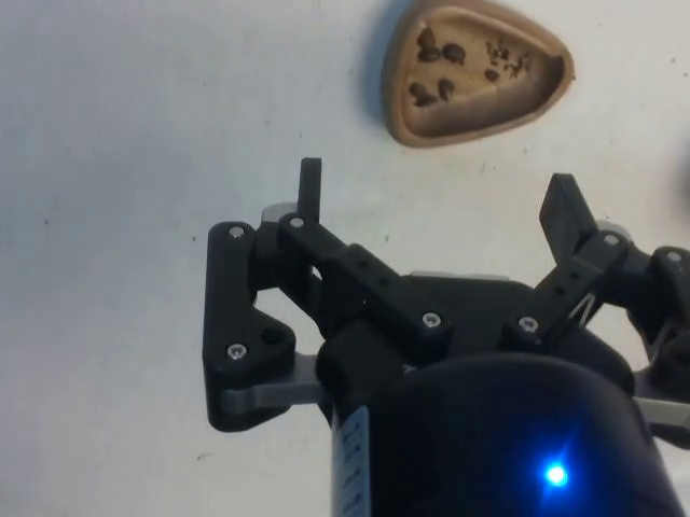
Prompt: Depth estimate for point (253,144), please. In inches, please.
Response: Roughly 13.8 inches.

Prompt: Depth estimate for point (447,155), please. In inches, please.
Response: Roughly 14.5 inches.

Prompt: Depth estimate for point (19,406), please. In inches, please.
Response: Roughly 18.4 inches.

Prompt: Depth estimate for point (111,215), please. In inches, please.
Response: Roughly 14.6 inches.

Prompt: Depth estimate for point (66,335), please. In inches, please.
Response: Roughly 16.8 inches.

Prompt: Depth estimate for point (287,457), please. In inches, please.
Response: Roughly 21.5 inches.

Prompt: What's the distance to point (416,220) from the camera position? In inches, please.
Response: Approximately 15.6 inches.

